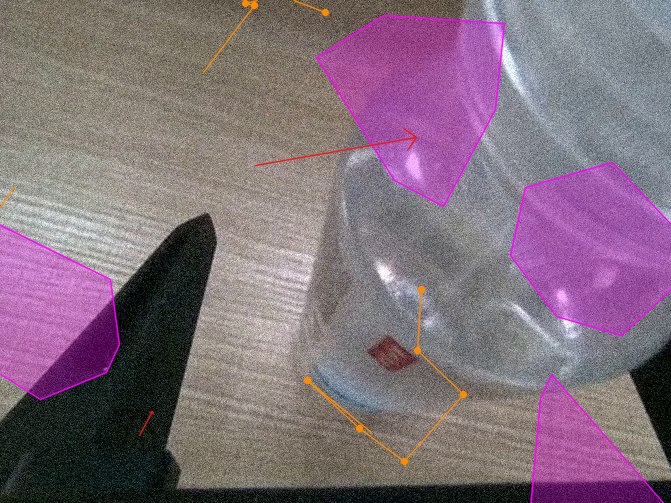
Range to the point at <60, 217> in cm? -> about 21.3 cm
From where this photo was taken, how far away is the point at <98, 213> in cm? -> about 21.7 cm
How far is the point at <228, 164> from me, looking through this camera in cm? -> about 23.4 cm
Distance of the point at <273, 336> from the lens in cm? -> about 21.0 cm
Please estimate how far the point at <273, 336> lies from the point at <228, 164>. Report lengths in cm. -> about 9.0 cm
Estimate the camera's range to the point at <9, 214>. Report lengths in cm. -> about 21.1 cm
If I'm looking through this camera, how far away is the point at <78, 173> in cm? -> about 22.1 cm
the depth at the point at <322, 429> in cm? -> about 19.9 cm
